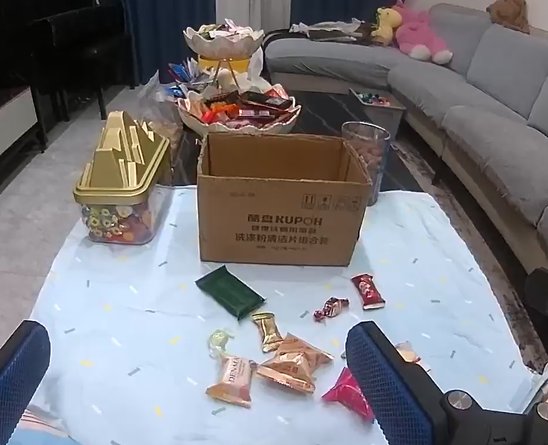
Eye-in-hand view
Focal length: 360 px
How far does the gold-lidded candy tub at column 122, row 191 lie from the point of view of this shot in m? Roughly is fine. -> 0.50
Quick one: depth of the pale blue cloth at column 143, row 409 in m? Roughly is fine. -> 0.34
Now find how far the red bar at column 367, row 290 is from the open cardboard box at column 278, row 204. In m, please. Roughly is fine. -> 0.18
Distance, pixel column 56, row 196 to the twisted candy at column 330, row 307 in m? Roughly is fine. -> 1.35
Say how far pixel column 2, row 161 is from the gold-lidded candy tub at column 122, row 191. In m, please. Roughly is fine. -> 1.29
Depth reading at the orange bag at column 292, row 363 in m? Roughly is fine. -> 0.38
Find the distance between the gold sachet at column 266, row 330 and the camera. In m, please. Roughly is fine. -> 0.44
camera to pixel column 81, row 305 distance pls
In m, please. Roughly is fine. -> 0.44
